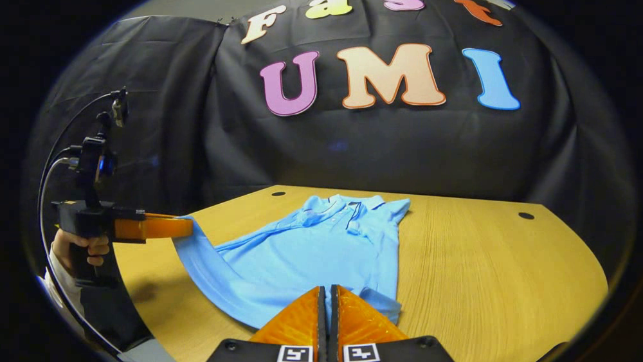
Which is at less depth: point (483, 242) or point (213, 294)? point (213, 294)
Guess how far point (375, 344) is from the lens. Measure in cm. Leave out the unit. 5.5
How much farther away does point (247, 175) sit than point (501, 179) (cm)? Leave out the unit. 49.0
Depth of point (375, 157) from the viewer (cm)? Leave out the unit. 72.2
Please report the distance between the lens and point (425, 316). Measure in cm. Leave out the unit. 16.3
How far would I have to move to get from point (483, 242) to point (247, 175) in a straight line (cm)? Leave out the unit. 99.4
